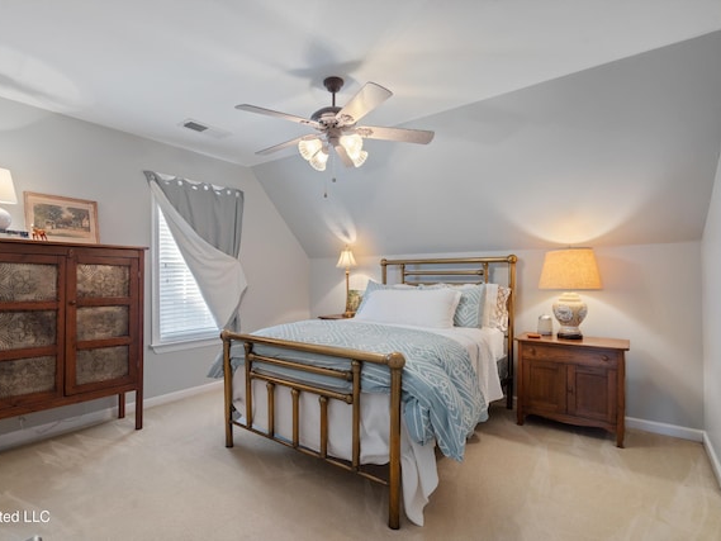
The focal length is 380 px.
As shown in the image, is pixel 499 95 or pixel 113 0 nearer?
pixel 113 0

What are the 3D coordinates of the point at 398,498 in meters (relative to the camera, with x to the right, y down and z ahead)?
(0.18, 1.12, 1.88)

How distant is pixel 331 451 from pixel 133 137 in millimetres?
3237

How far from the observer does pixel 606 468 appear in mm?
2498

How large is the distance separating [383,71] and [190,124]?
1804 millimetres

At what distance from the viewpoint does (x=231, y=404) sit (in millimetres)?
2697

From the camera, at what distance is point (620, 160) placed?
2785 millimetres

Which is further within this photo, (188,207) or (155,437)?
(188,207)

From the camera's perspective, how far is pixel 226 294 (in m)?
4.10

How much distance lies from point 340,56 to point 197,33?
0.79m

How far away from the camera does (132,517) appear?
75.1 inches

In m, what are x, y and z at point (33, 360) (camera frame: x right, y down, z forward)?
(-2.18, 0.60, 2.45)

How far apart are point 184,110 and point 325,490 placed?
2895 mm

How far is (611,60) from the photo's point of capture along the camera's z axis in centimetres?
230

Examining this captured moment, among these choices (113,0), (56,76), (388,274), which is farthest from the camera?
(388,274)

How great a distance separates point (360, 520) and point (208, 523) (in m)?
0.76

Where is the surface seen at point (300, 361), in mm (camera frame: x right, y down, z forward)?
(-367, 557, 2311)

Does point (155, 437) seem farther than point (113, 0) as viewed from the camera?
Yes

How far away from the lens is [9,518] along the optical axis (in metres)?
1.88

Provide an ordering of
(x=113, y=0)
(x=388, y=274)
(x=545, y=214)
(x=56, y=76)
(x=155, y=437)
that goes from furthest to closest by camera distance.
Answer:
(x=388, y=274)
(x=545, y=214)
(x=155, y=437)
(x=56, y=76)
(x=113, y=0)

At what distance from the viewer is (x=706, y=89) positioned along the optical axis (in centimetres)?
226

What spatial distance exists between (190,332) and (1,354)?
5.50 ft

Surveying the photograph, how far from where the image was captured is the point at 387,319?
11.4 feet
